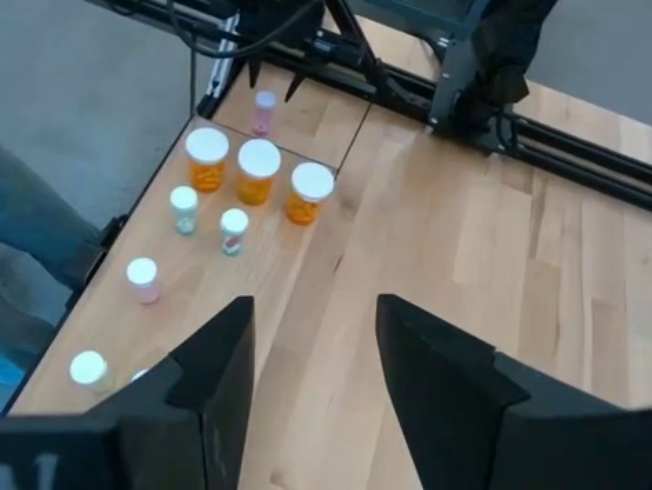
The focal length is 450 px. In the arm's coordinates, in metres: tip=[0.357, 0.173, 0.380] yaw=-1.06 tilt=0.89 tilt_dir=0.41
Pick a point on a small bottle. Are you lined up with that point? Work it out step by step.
Small bottle: at (236, 221)
Where the gripper would land, going straight down: (241, 453)
Error right in the image: about -0.020 m
Error up in the image: about 0.200 m
Image right, in the arm's axes = (cos(yaw), sin(yaw)) = (cos(-1.06), sin(-1.06)) = (0.489, -0.872)
Image up, in the arm's axes = (-sin(yaw), cos(yaw)) = (0.872, 0.489)
Move = error right * image right + error up * image up = -0.020 * (0.489, -0.872) + 0.200 * (0.872, 0.489) = (0.165, 0.115) m
Goal = tip + move = (0.357, 0.173) + (0.165, 0.115) = (0.522, 0.288) m
Distance to move = sqrt(0.165^2 + 0.115^2) = 0.201 m
Lined up (within 0.02 m)? 0.201 >= 0.02, so no
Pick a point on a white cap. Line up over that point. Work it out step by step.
White cap: at (259, 153)
Where the gripper would land, going straight down: (241, 453)
Error right in the image: about 0.001 m
Error up in the image: about 0.279 m
Image right, in the arm's axes = (cos(yaw), sin(yaw)) = (cos(-1.06), sin(-1.06)) = (0.489, -0.872)
Image up, in the arm's axes = (-sin(yaw), cos(yaw)) = (0.872, 0.489)
Move = error right * image right + error up * image up = 0.001 * (0.489, -0.872) + 0.279 * (0.872, 0.489) = (0.244, 0.136) m
Goal = tip + move = (0.357, 0.173) + (0.244, 0.136) = (0.601, 0.309) m
Distance to move = sqrt(0.244^2 + 0.136^2) = 0.279 m
Already lined up (within 0.02 m)? 0.279 >= 0.02, so no
